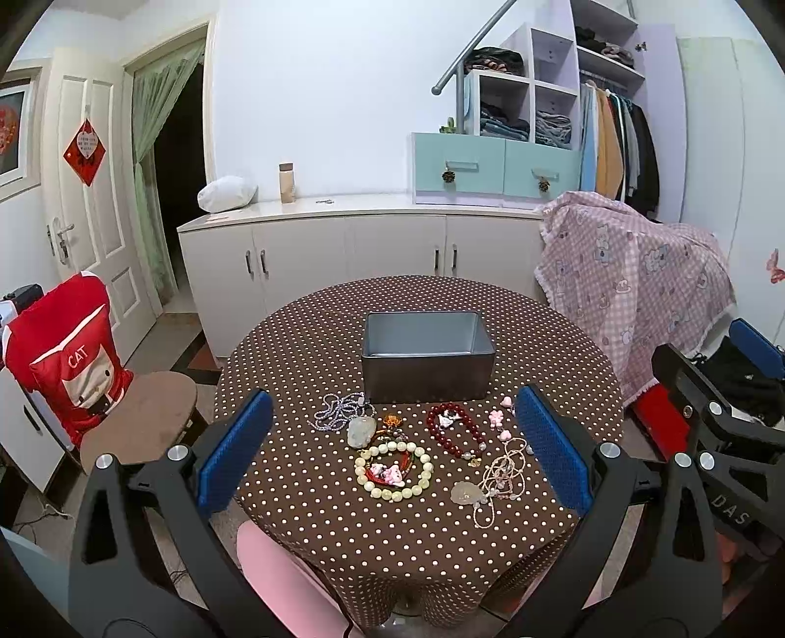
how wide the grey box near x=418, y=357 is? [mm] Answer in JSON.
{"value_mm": 137}
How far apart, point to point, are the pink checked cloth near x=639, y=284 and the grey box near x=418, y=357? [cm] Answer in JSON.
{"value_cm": 80.9}
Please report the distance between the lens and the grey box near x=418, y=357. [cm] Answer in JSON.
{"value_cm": 30.0}
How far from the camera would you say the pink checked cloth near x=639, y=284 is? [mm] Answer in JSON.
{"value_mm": 685}
